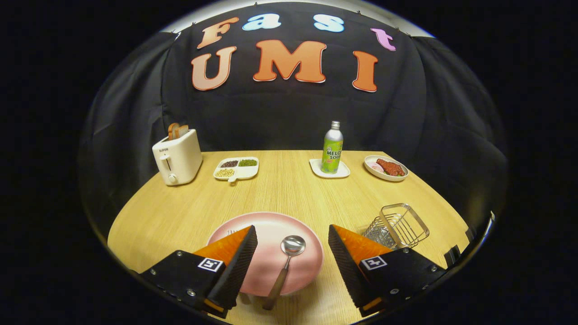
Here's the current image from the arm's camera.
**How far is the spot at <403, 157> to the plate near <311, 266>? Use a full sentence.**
The estimated distance from the plate near <311, 266> to the spot at <403, 157> is 959 millimeters.

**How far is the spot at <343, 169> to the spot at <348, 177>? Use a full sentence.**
The estimated distance from the spot at <348, 177> to the spot at <343, 169> is 50 millimeters.

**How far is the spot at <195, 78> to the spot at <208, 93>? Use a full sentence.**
The estimated distance from the spot at <208, 93> to the spot at <195, 78> is 157 millimeters.

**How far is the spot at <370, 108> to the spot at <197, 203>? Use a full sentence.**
The estimated distance from the spot at <197, 203> to the spot at <370, 108> is 875 millimeters.

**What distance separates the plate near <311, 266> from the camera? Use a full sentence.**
The plate near <311, 266> sits 190 millimeters from the camera.

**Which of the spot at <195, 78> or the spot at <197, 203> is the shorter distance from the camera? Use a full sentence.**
The spot at <195, 78> and the spot at <197, 203> differ in depth, and the closer of them is the spot at <197, 203>.

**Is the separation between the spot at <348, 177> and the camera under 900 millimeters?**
yes

